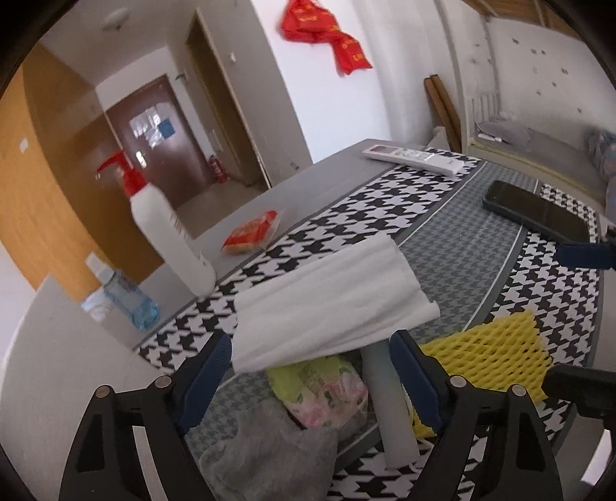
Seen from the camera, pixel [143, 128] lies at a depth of 91.6 inches.
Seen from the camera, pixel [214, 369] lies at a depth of 3.4 inches.
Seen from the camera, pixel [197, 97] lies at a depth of 86.3 inches.
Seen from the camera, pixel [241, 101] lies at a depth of 56.6 inches.
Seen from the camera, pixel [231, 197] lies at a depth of 103.8 inches.
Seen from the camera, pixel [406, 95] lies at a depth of 54.4 inches.
